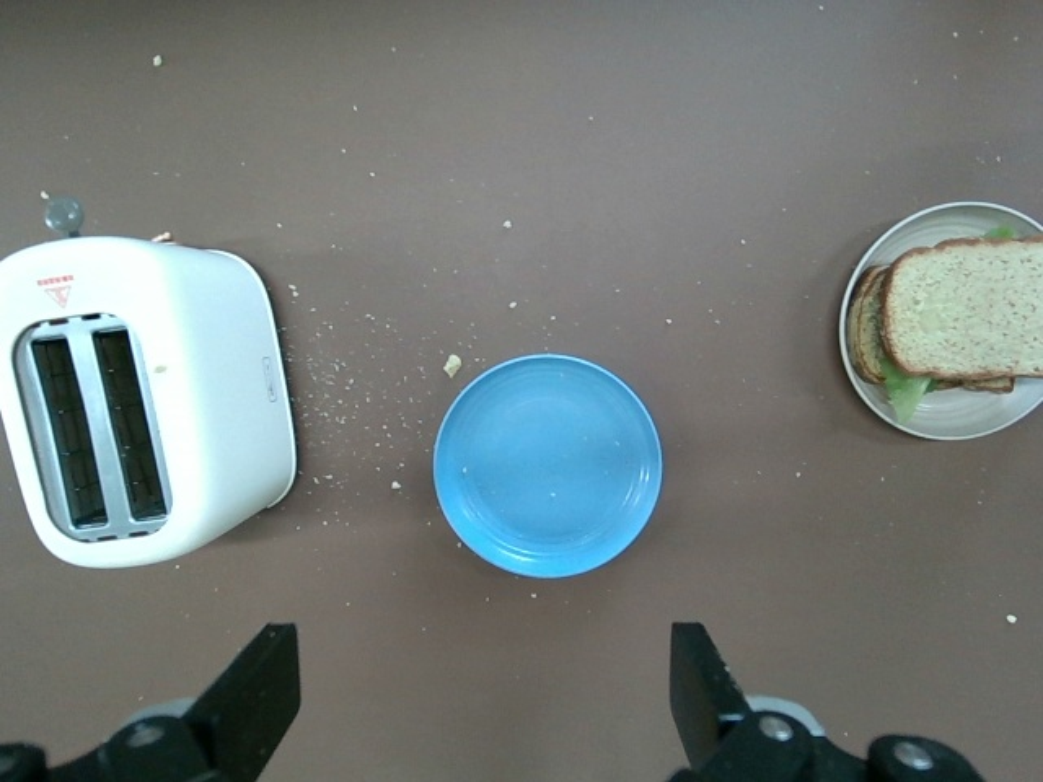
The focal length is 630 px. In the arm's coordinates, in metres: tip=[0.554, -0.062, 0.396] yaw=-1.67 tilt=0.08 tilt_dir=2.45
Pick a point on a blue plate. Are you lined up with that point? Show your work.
Blue plate: pixel (548, 455)
Spot straight below the gripper: (534, 401)
Gap right in the image: about 0.011 m
Gap up in the image: about -0.049 m
Image right, in the arm's axes = (cos(yaw), sin(yaw)) = (cos(-1.67), sin(-1.67)) = (-0.099, -0.995)
Image up, in the arm's axes = (-sin(yaw), cos(yaw)) = (0.995, -0.099)
Move = gap right * image right + gap up * image up = 0.011 * (-0.099, -0.995) + (-0.049) * (0.995, -0.099) = (-0.050, -0.006) m
Target = tip + move = (0.554, -0.062) + (-0.050, -0.006) = (0.504, -0.068) m
Distance to move = sqrt((-0.050)^2 + (-0.006)^2) = 0.050 m
Lined up (within 0.02 m)? 0.050 >= 0.02, so no
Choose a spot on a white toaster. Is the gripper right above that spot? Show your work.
White toaster: pixel (147, 403)
Spot straight below the gripper: (534, 401)
Gap right in the image: about -0.244 m
Gap up in the image: about 0.026 m
Image right, in the arm's axes = (cos(yaw), sin(yaw)) = (cos(-1.67), sin(-1.67)) = (-0.099, -0.995)
Image up, in the arm's axes = (-sin(yaw), cos(yaw)) = (0.995, -0.099)
Move = gap right * image right + gap up * image up = -0.244 * (-0.099, -0.995) + 0.026 * (0.995, -0.099) = (0.050, 0.240) m
Target = tip + move = (0.554, -0.062) + (0.050, 0.240) = (0.604, 0.178) m
Distance to move = sqrt(0.050^2 + 0.240^2) = 0.245 m
Lined up (within 0.02 m)? 0.245 >= 0.02, so no
